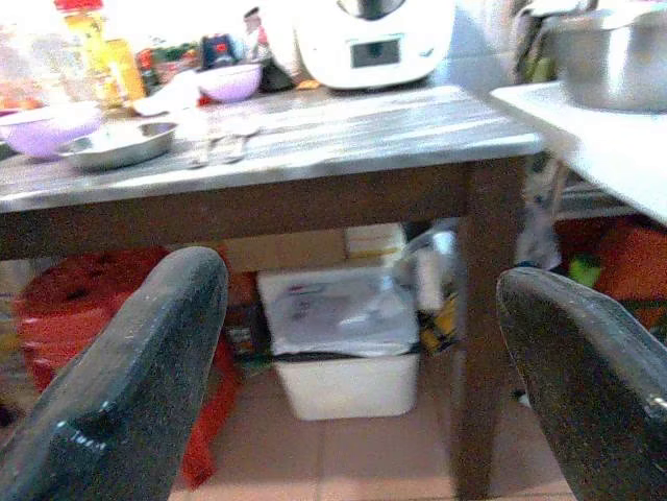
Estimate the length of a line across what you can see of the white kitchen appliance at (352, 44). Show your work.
Real span: about 27.6 cm
Opposite edges: (299, 44), (448, 44)
Span in the image = 448 - 299 = 149 px
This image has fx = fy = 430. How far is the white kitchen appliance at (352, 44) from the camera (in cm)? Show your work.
Depth = focal length * real span / span in the image = 430 * 27.6 / 149 = 79.7 cm
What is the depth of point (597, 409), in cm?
6.6
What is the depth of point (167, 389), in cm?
6.8
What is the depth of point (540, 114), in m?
0.549
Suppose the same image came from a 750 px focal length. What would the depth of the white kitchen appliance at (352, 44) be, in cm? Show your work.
Depth = focal length * real span / span in the image = 750 * 27.6 / 149 = 138.9 cm
